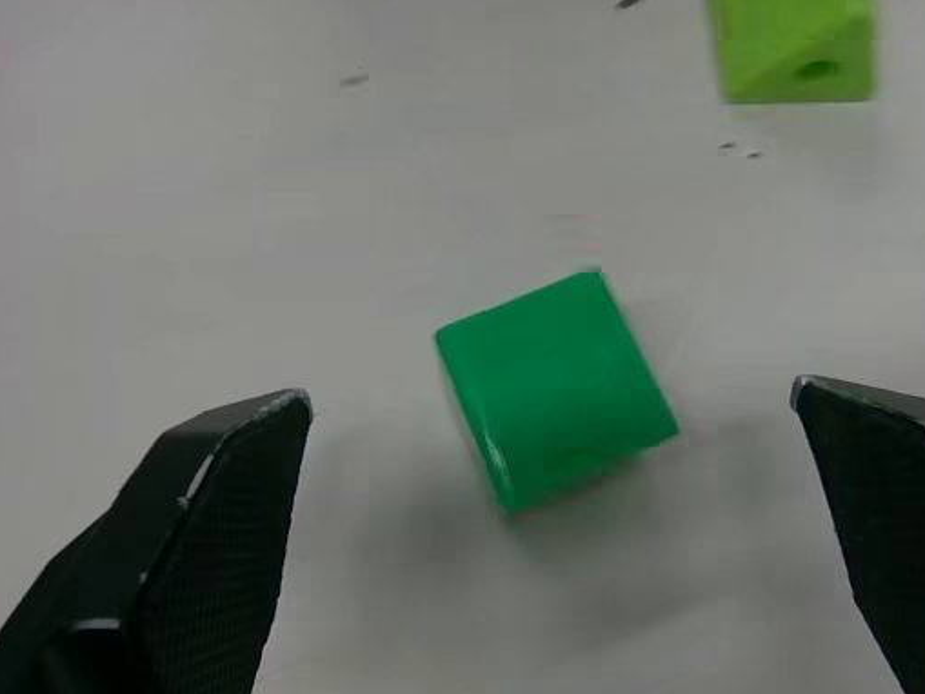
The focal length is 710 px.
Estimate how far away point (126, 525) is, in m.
0.062
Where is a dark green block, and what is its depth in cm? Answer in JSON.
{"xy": [553, 386], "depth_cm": 11.0}
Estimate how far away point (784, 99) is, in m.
0.147
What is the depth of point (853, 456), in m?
0.088
